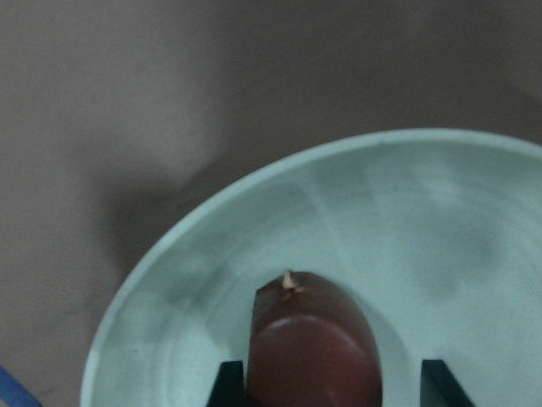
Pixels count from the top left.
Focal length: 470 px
- How far apart are the dark reddish-brown bun located at (312, 379) and the spot at pixel (461, 220) in real space, point to point in cm? Format: JSON
- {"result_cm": 7.1}
- what is distance of the spot at pixel (461, 220) to the camera
In cm, please. Format: JSON
- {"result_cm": 15.1}
- Depth reading at the spot at pixel (304, 368) in cm? Format: JSON
- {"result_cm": 12.3}
- Which one is closer to the lens, the dark reddish-brown bun located at (312, 379) or the spot at pixel (193, 165), in this image? Format: JSON
- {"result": "dark reddish-brown bun located at (312, 379)"}
- Quick one: depth of the spot at pixel (125, 138) in cm? Format: JSON
- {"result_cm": 14.2}
- The spot at pixel (304, 368) and the spot at pixel (125, 138): distance in cm? Format: JSON
- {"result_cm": 8.3}
